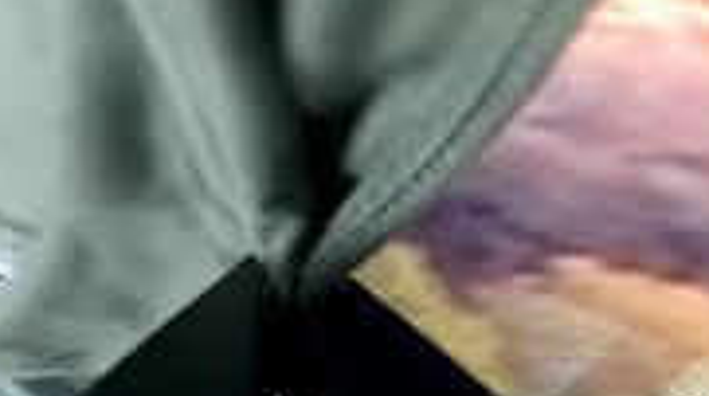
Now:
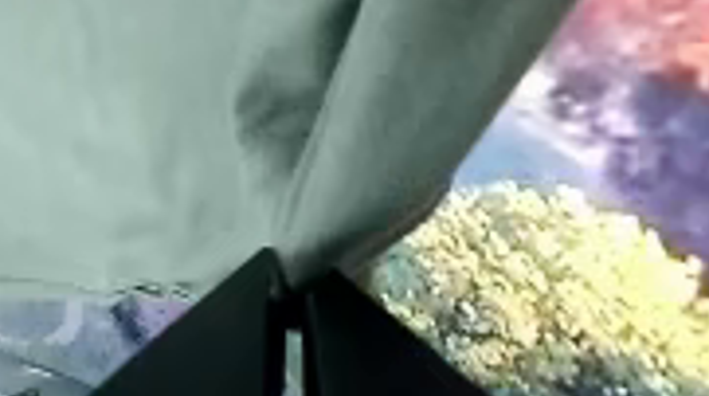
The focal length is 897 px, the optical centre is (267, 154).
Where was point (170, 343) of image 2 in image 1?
on the gripper
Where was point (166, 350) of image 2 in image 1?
on the gripper
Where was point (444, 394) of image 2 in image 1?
on the gripper
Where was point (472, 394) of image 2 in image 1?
on the gripper
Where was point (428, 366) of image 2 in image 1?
on the gripper
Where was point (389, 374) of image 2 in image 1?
on the gripper
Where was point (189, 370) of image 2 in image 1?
on the gripper
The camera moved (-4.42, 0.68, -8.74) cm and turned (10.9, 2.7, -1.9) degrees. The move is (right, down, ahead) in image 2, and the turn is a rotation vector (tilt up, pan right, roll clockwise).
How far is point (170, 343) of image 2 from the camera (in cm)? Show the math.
Match in image 1: it moves with the camera, so can't triangulate
Depth by eye ≈ 12.9 cm
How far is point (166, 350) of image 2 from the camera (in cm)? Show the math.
Match in image 1: it moves with the camera, so can't triangulate
Depth by eye ≈ 12.7 cm
